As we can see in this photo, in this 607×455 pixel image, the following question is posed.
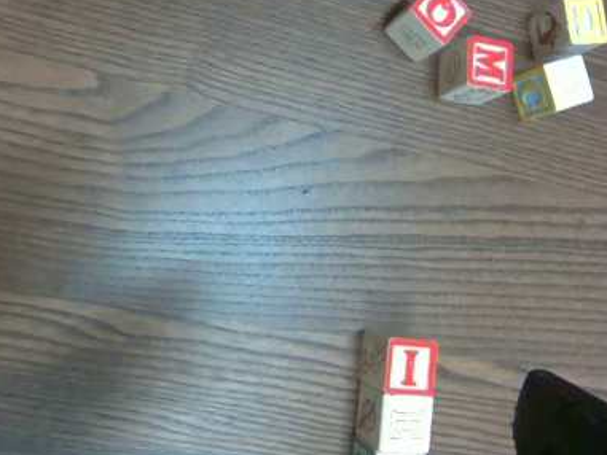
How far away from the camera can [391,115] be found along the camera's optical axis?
326 mm

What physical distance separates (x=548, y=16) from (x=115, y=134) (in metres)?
0.282

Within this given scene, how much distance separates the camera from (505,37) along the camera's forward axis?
1.177 ft

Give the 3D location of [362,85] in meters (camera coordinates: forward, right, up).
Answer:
(0.320, 0.035, 0.087)

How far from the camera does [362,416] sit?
0.987 ft

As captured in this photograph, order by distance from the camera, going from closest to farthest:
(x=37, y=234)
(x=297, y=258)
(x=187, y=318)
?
(x=37, y=234), (x=187, y=318), (x=297, y=258)

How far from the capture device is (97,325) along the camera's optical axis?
261mm

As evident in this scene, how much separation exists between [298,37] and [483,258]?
180mm

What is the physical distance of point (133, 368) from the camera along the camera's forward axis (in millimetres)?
266

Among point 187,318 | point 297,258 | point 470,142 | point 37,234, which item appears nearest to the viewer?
point 37,234

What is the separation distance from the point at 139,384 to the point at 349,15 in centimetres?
24.8

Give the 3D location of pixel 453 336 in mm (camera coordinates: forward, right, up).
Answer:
(334, 91, -67)

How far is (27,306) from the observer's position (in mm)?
249

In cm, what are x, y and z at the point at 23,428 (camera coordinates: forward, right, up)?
(24.6, -14.1, -10.2)

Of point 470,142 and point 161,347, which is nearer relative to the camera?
point 161,347

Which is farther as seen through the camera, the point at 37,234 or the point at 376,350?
the point at 376,350

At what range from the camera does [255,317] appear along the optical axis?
0.291 m

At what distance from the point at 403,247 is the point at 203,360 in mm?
138

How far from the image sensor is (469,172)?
0.343 m

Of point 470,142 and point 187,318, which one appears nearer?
point 187,318

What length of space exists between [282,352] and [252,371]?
0.020 metres

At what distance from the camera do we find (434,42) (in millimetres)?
308

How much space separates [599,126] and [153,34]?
30.7 cm
